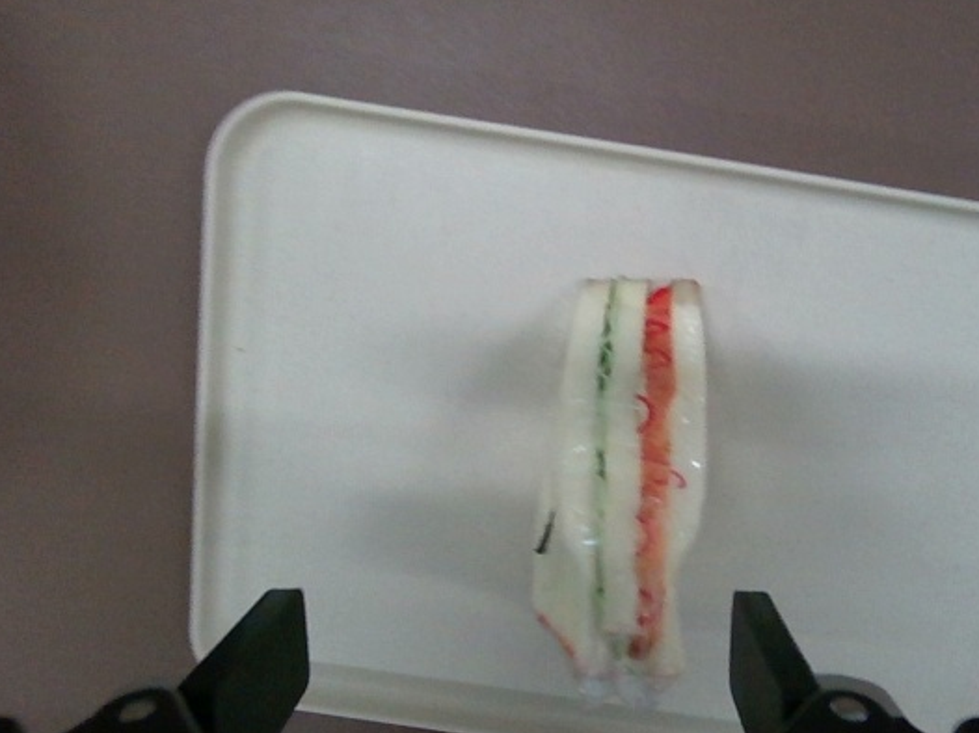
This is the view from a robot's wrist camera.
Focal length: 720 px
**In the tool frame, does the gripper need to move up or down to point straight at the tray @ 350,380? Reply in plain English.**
In gripper coordinates, pointing straight at the tray @ 350,380 requires the gripper to move up.

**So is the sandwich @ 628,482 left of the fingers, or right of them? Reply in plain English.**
Relative to the gripper, the sandwich @ 628,482 is on the right.

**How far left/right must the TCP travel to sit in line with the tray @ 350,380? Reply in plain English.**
Centering the tool tip on the tray @ 350,380 calls for a sideways translation of 8.2 centimetres left.

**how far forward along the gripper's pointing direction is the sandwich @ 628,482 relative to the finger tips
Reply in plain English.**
Counting only the direction the gripper points, the sandwich @ 628,482 is ahead of the jaw tips by 10.9 centimetres.

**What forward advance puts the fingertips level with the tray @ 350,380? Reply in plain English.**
To be level with the tray @ 350,380, the gripper must still advance 14.3 centimetres.

